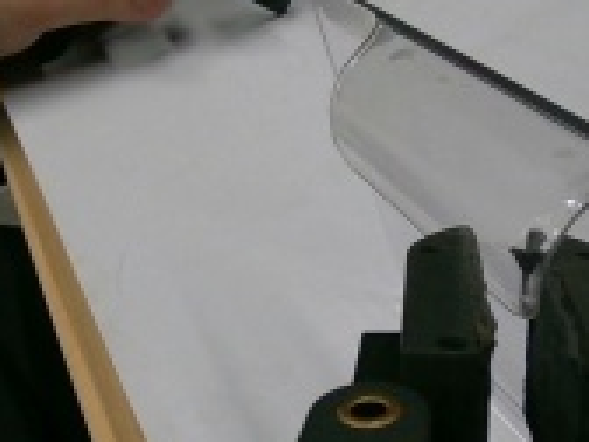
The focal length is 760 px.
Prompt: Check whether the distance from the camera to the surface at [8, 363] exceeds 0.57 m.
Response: No.

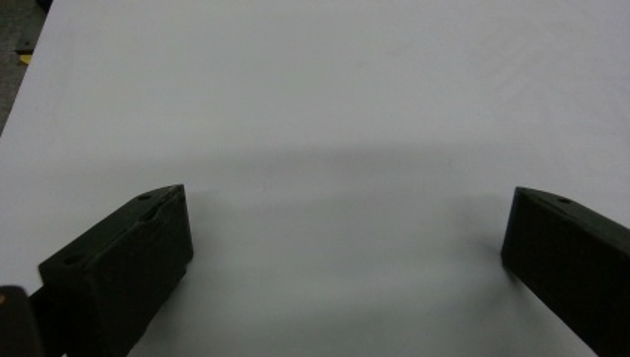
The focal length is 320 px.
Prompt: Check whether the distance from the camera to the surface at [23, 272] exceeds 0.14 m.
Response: No.

